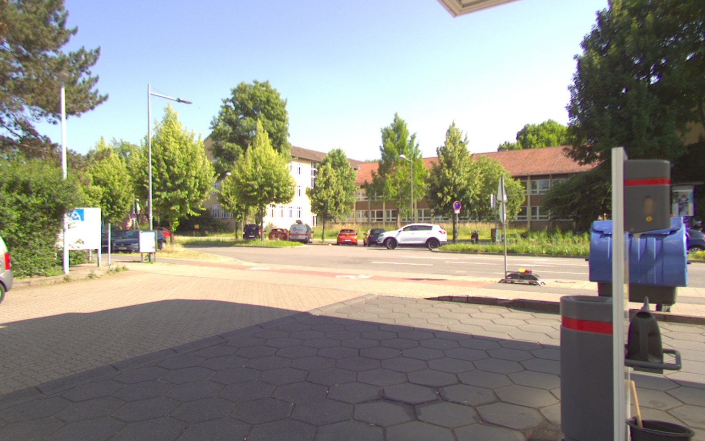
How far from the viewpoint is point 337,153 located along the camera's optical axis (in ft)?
220

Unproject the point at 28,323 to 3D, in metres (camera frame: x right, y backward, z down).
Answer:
(-5.06, -6.90, 1.57)

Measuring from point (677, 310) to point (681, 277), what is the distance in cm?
84

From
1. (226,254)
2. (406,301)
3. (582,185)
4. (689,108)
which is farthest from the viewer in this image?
(582,185)

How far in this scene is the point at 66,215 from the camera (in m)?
12.9

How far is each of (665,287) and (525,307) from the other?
79.7 inches

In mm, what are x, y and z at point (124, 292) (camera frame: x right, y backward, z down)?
(-5299, -10390, 1625)

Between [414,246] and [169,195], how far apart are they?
1515cm

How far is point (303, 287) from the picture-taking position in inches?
423

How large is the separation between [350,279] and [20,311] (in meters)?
7.98

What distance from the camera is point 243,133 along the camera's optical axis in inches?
2384

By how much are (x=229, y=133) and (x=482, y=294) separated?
58.0 metres

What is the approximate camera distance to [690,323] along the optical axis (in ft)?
22.0

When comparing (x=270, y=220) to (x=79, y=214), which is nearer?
(x=79, y=214)

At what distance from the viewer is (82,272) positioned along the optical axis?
13.0 m

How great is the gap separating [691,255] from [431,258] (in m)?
16.2

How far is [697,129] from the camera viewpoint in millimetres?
38966

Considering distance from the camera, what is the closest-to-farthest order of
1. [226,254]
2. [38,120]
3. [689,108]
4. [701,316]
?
[701,316] → [38,120] → [226,254] → [689,108]

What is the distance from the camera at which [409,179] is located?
5369 cm

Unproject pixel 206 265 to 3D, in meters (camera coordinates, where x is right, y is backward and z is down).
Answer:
(-5.97, -18.42, 1.79)

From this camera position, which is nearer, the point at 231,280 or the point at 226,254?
the point at 231,280

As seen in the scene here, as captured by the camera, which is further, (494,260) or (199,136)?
(199,136)

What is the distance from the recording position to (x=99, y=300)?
29.9 ft
